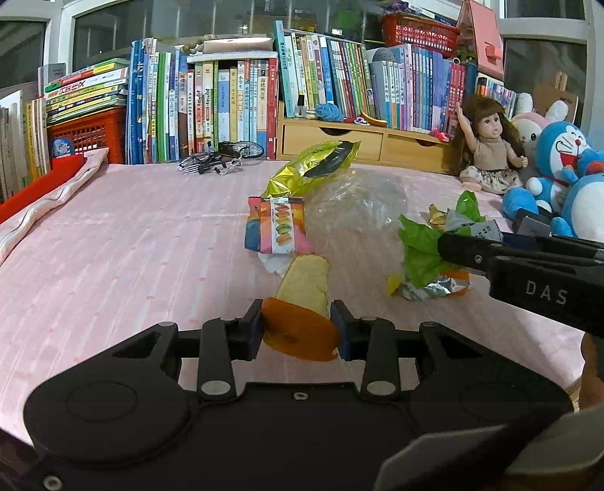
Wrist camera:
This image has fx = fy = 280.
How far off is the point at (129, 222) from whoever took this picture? 31.9 centimetres
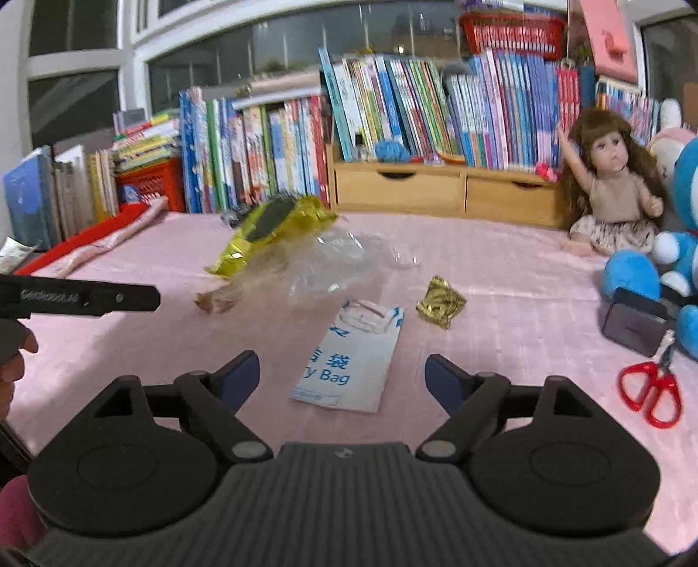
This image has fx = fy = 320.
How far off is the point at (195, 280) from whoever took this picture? 38.4 centimetres
